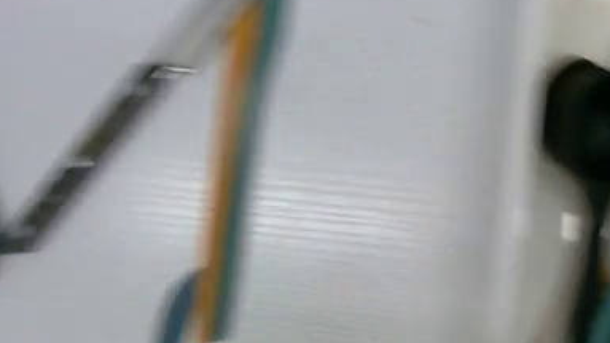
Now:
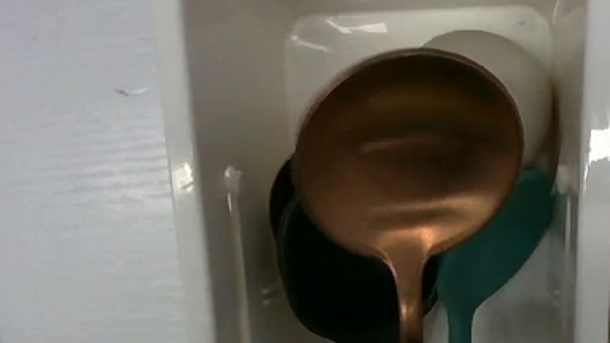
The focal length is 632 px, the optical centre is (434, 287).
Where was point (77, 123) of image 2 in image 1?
[401, 26]
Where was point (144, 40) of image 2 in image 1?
out of view
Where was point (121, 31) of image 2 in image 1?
out of view
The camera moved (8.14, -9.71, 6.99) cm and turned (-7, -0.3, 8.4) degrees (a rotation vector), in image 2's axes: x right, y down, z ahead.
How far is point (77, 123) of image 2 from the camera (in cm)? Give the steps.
Same point in image 1: (401, 26)
Lens distortion: small
Without the rotation = (401, 26) rotated by (7, 0.3, -8.4) degrees = (356, -61)
Shift in x = 356 - 77 = 279 px
Pixels from centre = 356 - 434 = -78 px
Depth = (focal length · move right - pixels from centre · move ahead) / shift = (632 · 8.14 - (-78) · 6.99) / 279 = (5144.48 - (-545.22)) / 279 = 5689.7 / 279 = 20.4 cm
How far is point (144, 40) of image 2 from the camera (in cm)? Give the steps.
Same point in image 1: out of view, so can't triangulate
Depth ≈ 19.3 cm
